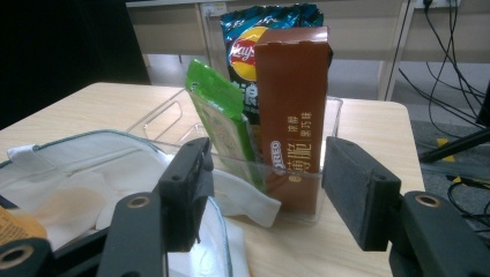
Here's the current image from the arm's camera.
[INFO] the brown box width, estimated: 5.1 centimeters
[INFO] far object the brown box vs the green packet: the green packet
[INFO] measured distance the green packet @ (216, 97) to the brown box @ (292, 50): 9.3 centimeters
